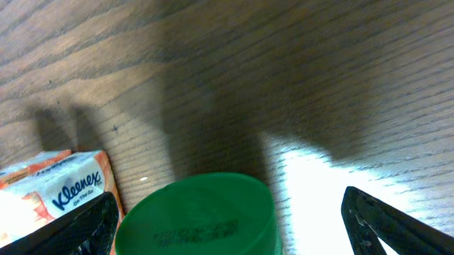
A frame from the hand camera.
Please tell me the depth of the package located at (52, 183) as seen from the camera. 4.3 in.
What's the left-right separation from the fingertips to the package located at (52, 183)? Left 3.3 in.
